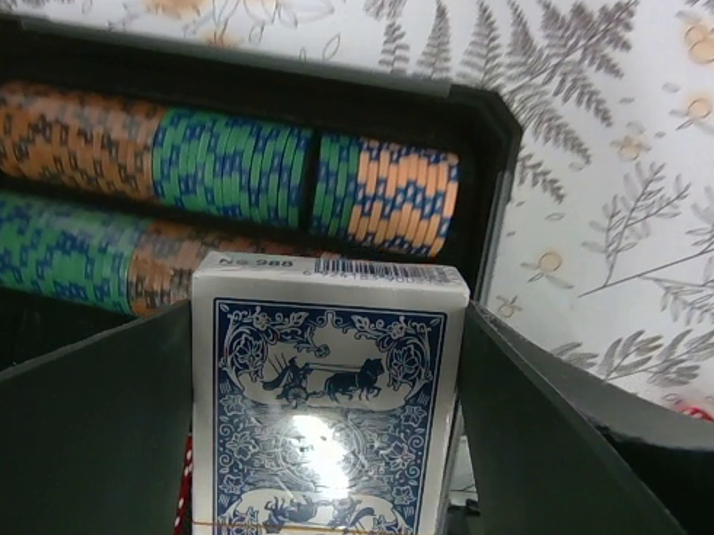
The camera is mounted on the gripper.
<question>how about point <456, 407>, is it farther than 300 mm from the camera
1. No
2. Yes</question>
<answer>1</answer>
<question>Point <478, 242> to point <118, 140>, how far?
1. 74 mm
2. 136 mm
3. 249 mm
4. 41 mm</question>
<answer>2</answer>
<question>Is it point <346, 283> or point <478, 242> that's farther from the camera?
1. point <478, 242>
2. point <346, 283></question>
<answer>1</answer>
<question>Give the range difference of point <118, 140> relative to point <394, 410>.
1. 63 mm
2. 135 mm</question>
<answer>1</answer>
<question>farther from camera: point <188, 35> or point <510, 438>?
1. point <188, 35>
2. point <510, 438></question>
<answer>1</answer>
